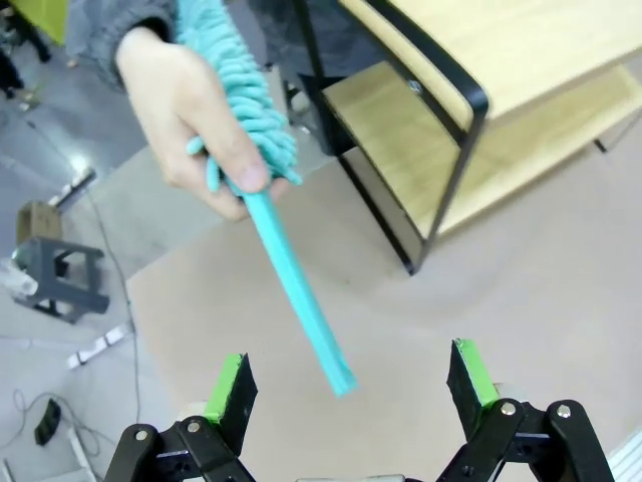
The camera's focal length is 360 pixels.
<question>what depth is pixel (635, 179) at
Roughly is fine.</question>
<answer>I'd say 444 mm.</answer>
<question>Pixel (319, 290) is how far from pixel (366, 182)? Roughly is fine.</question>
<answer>167 mm or so.</answer>
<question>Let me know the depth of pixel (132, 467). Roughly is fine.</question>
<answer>Close to 73 mm.</answer>
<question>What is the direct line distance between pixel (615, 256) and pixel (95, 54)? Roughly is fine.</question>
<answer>Around 653 mm.</answer>
